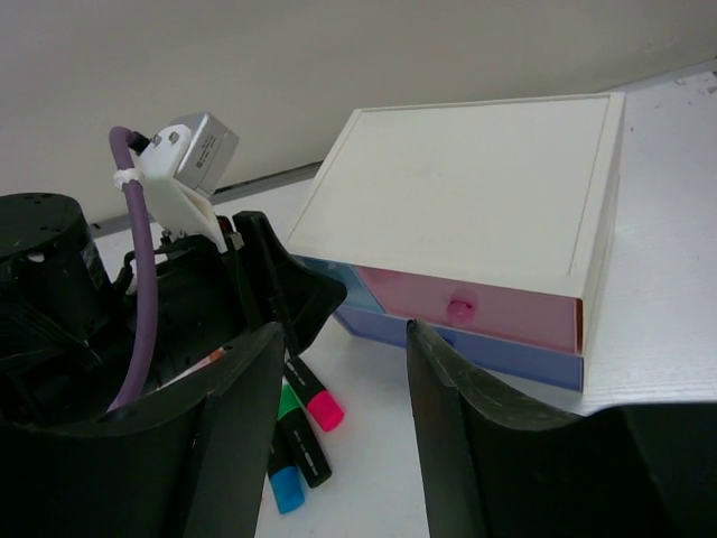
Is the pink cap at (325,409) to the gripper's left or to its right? left
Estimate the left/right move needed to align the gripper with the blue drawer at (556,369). 15.2 centimeters right
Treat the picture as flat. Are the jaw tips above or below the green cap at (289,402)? above
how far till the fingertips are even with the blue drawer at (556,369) 7.4 centimeters
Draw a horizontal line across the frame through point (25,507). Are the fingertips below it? no
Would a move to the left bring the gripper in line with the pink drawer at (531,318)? no
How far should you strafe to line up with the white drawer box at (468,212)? 8.0 centimeters right
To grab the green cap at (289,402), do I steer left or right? left
